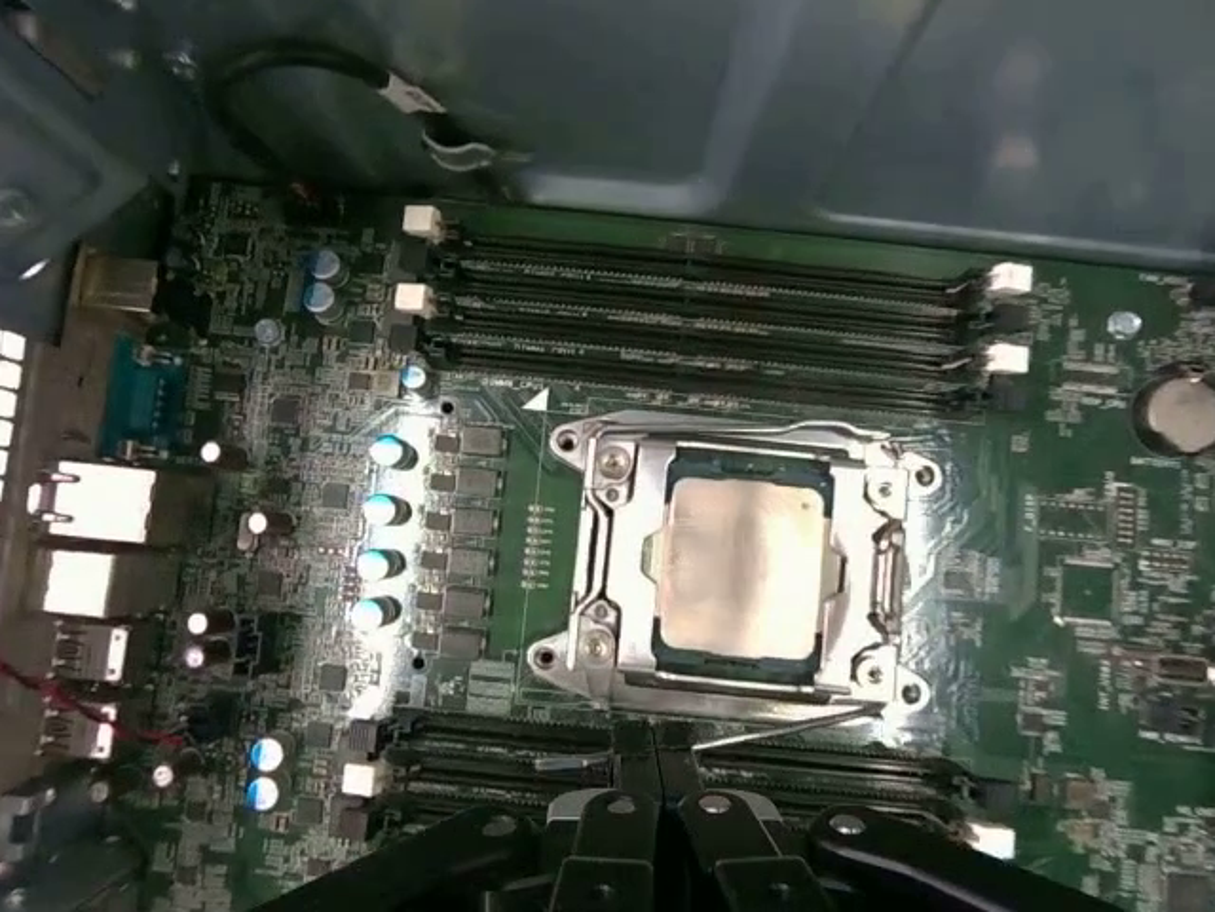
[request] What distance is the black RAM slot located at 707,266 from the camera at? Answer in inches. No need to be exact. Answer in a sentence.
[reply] The camera depth at the black RAM slot located at 707,266 is 8 in.
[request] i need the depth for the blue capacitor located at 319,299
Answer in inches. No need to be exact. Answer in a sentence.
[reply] The camera depth at the blue capacitor located at 319,299 is 8 in.
